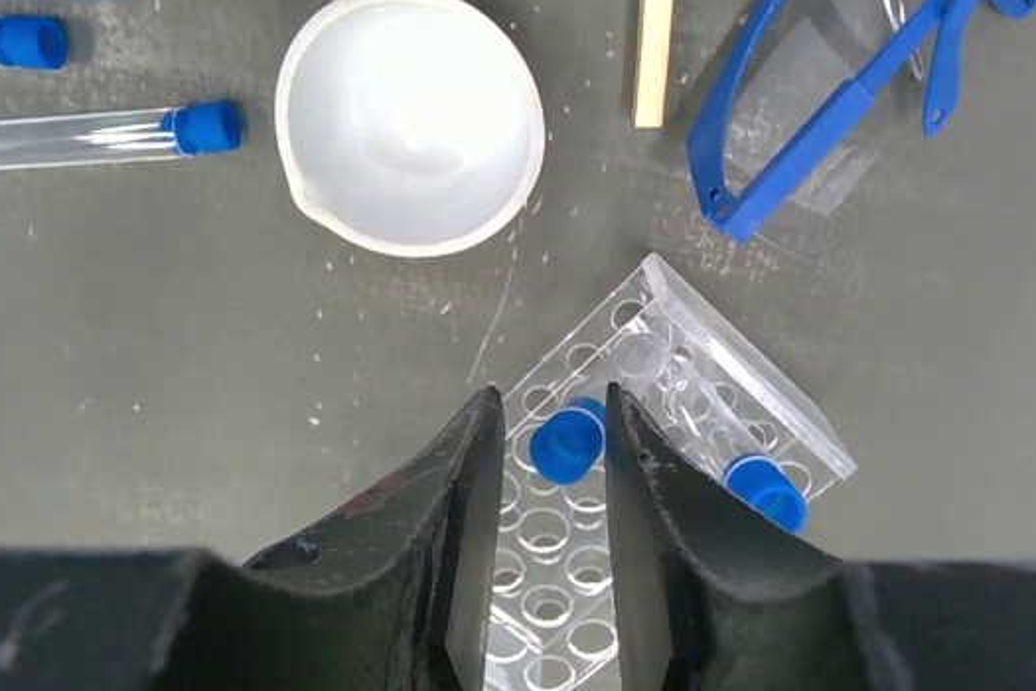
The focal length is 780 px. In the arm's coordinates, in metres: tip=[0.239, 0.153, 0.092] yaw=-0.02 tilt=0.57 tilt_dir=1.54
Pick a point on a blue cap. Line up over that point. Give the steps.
Blue cap: pixel (6, 40)
Spot straight below the gripper: (557, 288)
Offset right in the picture ~ -0.136 m
Offset up in the picture ~ 0.068 m
Picture right, in the arm's axes = (cos(yaw), sin(yaw)) = (cos(-0.02), sin(-0.02)) = (1.000, -0.020)
Picture up, in the arm's axes = (-sin(yaw), cos(yaw)) = (0.020, 1.000)
Move = offset right * picture right + offset up * picture up = -0.136 * (1.000, -0.020) + 0.068 * (0.020, 1.000) = (-0.135, 0.071) m
Target = tip + move = (0.239, 0.153) + (-0.135, 0.071) = (0.104, 0.224) m
Distance to move = sqrt((-0.135)**2 + 0.071**2) = 0.153 m
Lined up before moving (within 0.02 m)? 0.153 >= 0.02, so no
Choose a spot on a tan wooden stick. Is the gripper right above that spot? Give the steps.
Tan wooden stick: pixel (656, 60)
Spot straight below the gripper: (557, 288)
Offset right in the picture ~ 0.025 m
Offset up in the picture ~ 0.065 m
Picture right, in the arm's axes = (cos(yaw), sin(yaw)) = (cos(-0.02), sin(-0.02)) = (1.000, -0.020)
Picture up, in the arm's axes = (-sin(yaw), cos(yaw)) = (0.020, 1.000)
Move = offset right * picture right + offset up * picture up = 0.025 * (1.000, -0.020) + 0.065 * (0.020, 1.000) = (0.026, 0.065) m
Target = tip + move = (0.239, 0.153) + (0.026, 0.065) = (0.265, 0.218) m
Distance to move = sqrt(0.026**2 + 0.065**2) = 0.070 m
Lined up (within 0.02 m)? 0.070 >= 0.02, so no
